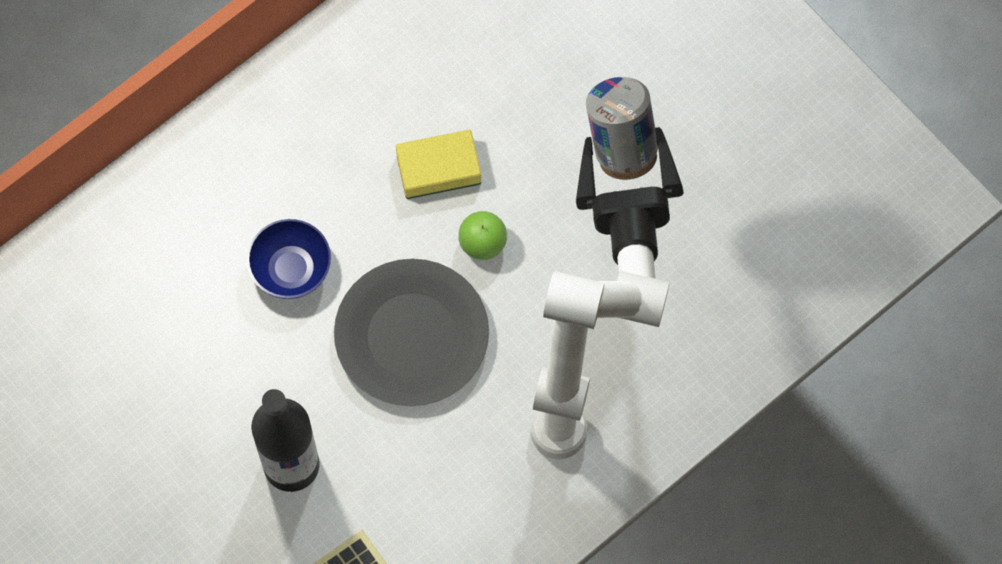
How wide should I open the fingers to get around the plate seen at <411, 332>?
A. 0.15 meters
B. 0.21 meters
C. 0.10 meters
B
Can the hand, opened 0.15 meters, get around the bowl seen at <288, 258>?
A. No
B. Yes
B
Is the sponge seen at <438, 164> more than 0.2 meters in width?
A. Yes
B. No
B
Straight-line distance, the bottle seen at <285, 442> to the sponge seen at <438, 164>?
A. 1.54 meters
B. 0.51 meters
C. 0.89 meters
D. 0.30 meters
B
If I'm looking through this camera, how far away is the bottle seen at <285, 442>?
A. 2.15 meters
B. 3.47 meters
B
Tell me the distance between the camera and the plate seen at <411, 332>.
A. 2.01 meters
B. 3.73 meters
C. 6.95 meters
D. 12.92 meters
B
